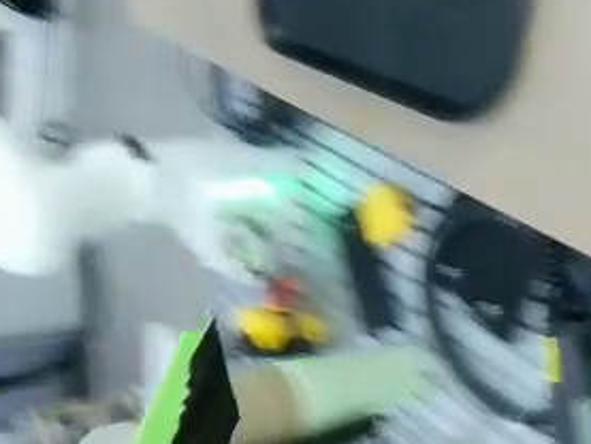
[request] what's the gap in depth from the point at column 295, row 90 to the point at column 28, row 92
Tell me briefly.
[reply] 136.0 in behind.
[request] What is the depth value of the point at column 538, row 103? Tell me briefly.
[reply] 18.4 in.
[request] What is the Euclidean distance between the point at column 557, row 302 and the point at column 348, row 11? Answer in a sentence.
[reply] It comes to 11.9 in.
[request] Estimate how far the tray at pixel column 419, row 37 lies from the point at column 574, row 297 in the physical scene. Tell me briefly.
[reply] Roughly 10.1 in in a straight line.
